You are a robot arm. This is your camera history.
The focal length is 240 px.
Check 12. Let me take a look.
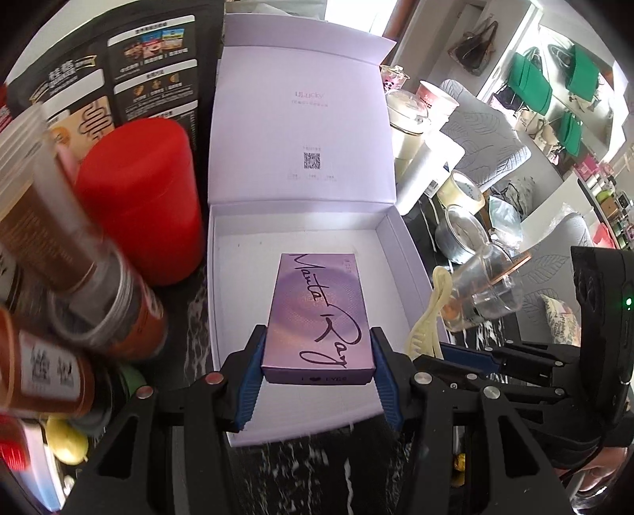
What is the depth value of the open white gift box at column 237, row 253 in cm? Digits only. 27.0
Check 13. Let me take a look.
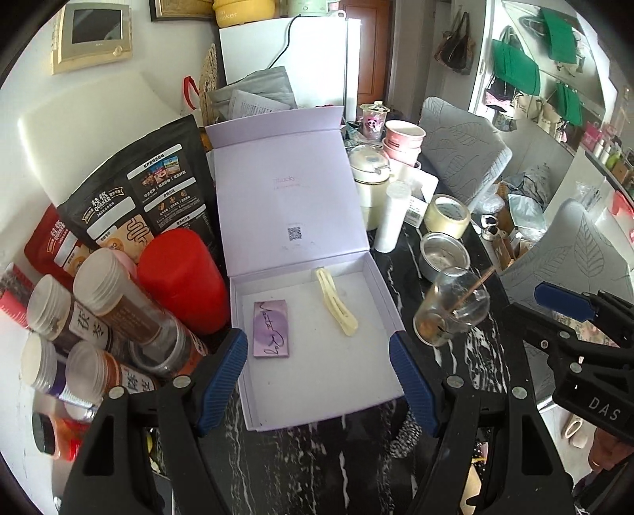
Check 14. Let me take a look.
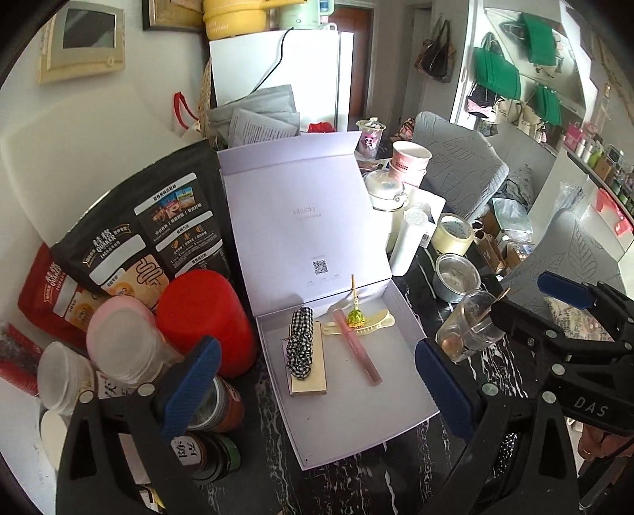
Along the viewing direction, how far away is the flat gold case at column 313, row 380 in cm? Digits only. 28.2
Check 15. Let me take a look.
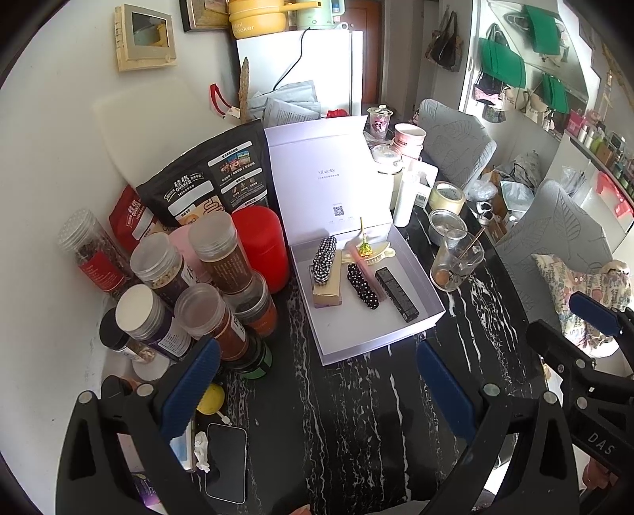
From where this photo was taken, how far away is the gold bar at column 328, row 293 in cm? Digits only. 40.4
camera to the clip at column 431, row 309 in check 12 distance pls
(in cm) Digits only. 14.9
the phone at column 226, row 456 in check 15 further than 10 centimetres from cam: yes
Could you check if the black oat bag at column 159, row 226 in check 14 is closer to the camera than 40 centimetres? yes
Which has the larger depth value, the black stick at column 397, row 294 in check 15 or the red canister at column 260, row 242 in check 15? black stick
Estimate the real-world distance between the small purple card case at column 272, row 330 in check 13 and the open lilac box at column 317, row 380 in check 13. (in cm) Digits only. 9.9
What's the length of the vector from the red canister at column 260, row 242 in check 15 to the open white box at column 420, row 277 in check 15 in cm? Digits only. 29.7
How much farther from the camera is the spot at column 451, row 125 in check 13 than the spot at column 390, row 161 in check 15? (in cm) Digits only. 12.5
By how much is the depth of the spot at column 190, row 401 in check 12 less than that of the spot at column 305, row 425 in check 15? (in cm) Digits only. 26.4
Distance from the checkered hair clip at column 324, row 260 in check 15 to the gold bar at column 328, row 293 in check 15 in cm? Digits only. 5.7
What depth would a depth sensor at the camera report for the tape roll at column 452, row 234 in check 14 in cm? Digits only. 50.7
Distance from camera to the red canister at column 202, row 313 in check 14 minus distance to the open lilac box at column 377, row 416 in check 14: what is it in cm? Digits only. -6.1
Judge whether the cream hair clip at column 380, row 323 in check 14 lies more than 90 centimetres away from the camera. no
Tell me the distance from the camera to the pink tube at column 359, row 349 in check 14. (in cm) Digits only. 34.5
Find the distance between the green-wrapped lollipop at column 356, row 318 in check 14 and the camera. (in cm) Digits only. 35.0
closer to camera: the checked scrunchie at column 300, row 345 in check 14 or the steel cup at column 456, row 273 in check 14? checked scrunchie
